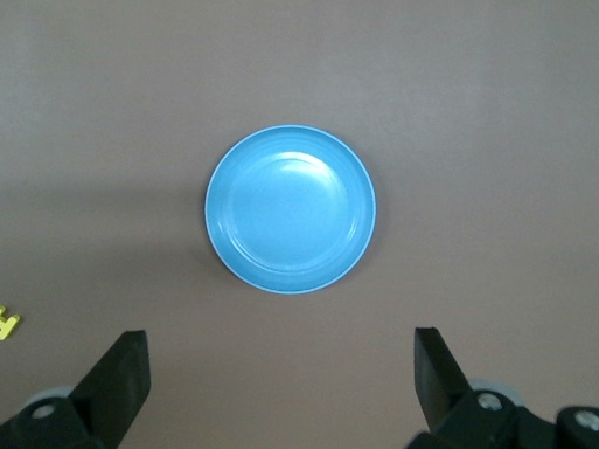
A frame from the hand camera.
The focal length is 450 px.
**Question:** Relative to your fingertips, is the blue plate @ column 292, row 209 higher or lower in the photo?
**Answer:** In the photo, the blue plate @ column 292, row 209 appears higher than the fingertips.

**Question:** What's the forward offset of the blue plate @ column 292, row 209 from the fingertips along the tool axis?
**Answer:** Around 376 millimetres forward.

